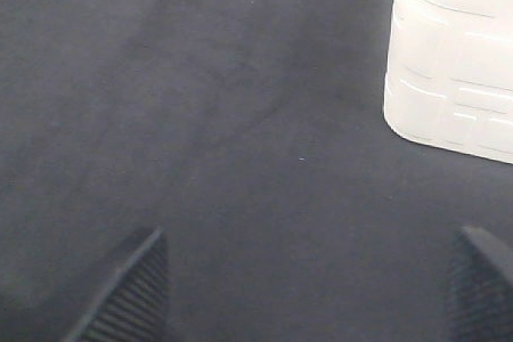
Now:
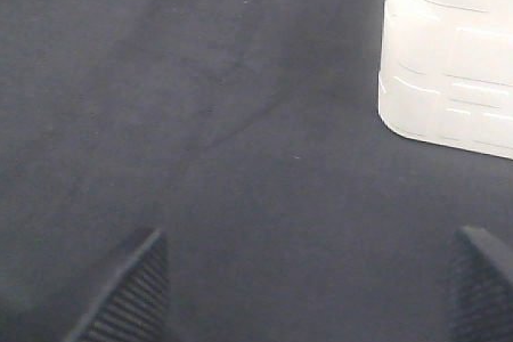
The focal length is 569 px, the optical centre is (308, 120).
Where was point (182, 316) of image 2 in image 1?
[184, 315]
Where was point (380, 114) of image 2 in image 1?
[385, 117]
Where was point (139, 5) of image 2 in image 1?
[146, 3]
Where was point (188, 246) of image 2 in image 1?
[191, 245]
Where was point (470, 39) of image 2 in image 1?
[477, 44]
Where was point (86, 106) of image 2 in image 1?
[91, 103]
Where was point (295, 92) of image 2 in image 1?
[301, 93]
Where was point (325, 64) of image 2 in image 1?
[331, 66]
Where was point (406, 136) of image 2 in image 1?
[411, 139]
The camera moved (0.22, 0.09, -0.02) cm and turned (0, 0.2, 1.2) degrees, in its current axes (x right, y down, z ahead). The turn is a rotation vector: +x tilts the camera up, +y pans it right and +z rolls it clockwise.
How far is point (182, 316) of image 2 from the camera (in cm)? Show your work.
Same point in image 1: (184, 315)
Lens distortion: small
Without the rotation = (184, 315) rotated by (0, -0.2, -1.2) degrees = (186, 318)
Parallax in x = 186 - 182 = 4 px, too small to triangulate
Depth ≈ 35.4 cm
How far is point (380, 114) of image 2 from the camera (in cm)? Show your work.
Same point in image 1: (385, 117)
Lens distortion: small
Without the rotation = (385, 117) rotated by (0, -0.2, -1.2) degrees = (383, 115)
Parallax in x = 383 - 380 = 3 px, too small to triangulate
Depth ≈ 45.3 cm
